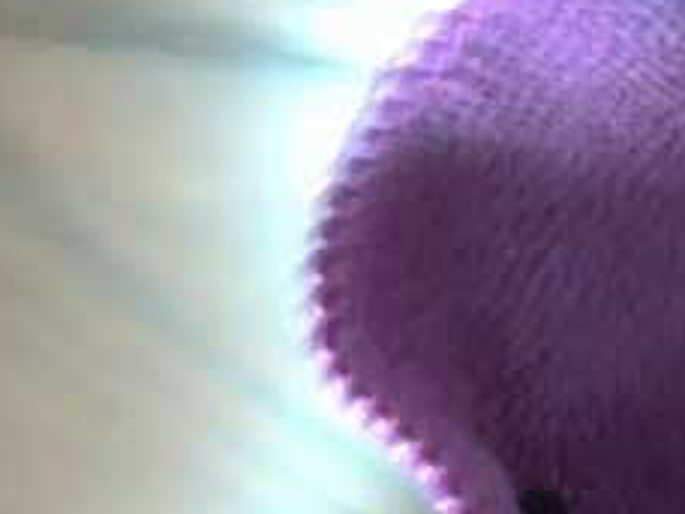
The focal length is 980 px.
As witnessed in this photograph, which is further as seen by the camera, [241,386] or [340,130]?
[241,386]

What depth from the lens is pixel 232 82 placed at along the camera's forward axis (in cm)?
14.6

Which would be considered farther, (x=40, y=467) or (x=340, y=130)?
(x=40, y=467)

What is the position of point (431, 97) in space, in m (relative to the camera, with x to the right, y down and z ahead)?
(0.011, -0.020, 0.119)

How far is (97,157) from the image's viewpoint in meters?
0.167

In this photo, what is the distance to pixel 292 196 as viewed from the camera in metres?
0.151

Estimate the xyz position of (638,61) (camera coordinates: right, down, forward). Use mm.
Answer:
(34, -22, 108)

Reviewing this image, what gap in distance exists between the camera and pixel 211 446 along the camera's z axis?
0.190 m

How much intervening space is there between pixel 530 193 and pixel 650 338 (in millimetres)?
23

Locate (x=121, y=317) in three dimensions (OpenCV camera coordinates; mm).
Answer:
(-39, 11, 184)

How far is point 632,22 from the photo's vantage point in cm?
10.7

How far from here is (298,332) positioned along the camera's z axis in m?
0.164

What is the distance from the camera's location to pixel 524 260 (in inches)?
4.60

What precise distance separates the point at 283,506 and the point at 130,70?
0.281ft

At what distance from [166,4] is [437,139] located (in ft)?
0.167

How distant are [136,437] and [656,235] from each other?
122 millimetres

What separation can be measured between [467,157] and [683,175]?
26mm

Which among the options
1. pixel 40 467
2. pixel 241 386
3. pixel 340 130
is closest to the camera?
pixel 340 130

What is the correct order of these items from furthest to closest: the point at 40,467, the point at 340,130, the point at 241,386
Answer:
the point at 40,467 → the point at 241,386 → the point at 340,130

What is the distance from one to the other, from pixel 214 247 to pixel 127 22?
0.038 metres

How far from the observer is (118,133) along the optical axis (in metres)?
0.162

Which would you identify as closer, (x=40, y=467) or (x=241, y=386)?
(x=241, y=386)

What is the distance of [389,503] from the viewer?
0.574ft
